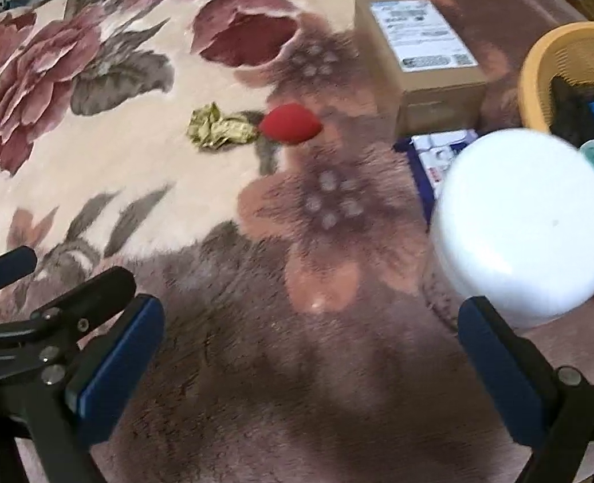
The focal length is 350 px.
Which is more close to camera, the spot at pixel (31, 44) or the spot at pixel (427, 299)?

The spot at pixel (427, 299).

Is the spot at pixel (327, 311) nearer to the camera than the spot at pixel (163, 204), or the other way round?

The spot at pixel (327, 311).

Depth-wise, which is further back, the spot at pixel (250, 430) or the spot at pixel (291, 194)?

The spot at pixel (291, 194).

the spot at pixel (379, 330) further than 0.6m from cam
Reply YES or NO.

NO.

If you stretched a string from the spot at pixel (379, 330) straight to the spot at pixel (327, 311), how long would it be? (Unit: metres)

0.044m.

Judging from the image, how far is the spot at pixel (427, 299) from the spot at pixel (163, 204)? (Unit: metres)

0.276m.

